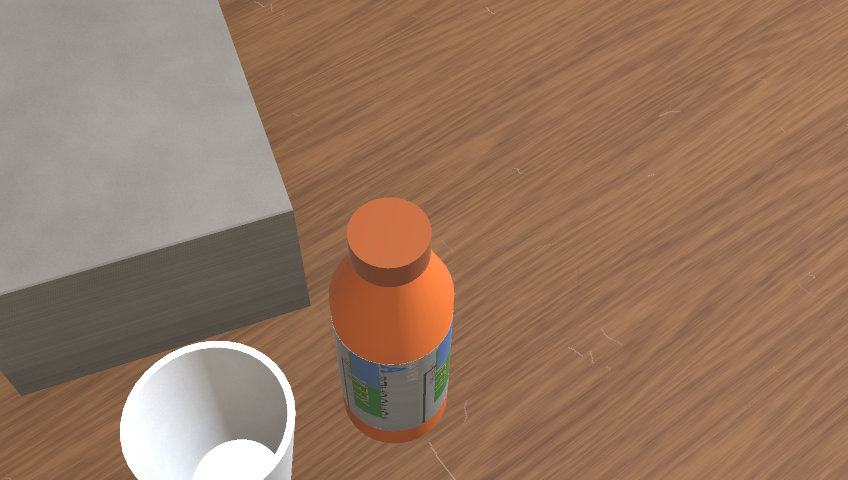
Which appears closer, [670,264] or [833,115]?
[670,264]

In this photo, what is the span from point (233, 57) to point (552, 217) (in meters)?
0.184

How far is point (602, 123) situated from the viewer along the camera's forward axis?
1.811ft

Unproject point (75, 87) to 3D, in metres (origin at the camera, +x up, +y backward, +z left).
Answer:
(0.071, -0.450, 0.161)

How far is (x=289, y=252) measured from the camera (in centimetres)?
44.0

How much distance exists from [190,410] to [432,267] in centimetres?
13.0

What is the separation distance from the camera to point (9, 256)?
0.400m

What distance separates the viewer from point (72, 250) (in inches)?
15.82

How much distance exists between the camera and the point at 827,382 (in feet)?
1.529

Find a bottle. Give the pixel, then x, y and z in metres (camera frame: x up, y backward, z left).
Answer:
[392, 322], at (-0.030, -0.359, 0.012)

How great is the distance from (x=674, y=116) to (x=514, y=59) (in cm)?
9.9

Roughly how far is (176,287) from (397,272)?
13.7 cm

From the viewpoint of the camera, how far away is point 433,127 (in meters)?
0.549

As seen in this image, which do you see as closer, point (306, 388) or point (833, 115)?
point (306, 388)

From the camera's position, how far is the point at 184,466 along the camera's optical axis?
1.391 ft

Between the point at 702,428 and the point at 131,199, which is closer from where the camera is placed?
the point at 131,199

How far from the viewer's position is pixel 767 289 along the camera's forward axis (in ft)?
1.620

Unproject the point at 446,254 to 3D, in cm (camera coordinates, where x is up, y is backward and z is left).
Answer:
(-0.8, -50.3, -1.2)
